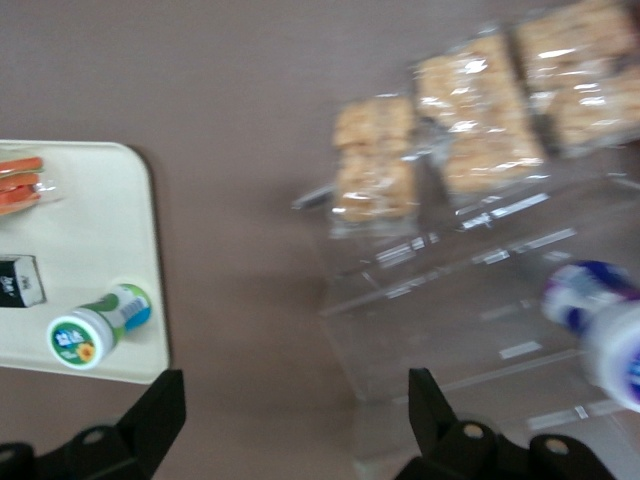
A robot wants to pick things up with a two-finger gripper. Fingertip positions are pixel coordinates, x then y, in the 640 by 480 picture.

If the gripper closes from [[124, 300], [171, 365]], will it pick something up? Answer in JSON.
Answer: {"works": false, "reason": "misses"}

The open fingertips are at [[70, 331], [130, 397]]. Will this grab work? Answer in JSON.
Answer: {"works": false, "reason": "finger_hits_object"}

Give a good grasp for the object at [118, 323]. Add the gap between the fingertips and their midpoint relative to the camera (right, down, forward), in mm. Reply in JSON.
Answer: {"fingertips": [[73, 295], [123, 358]], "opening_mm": 76, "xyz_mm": [-216, 83, 366]}

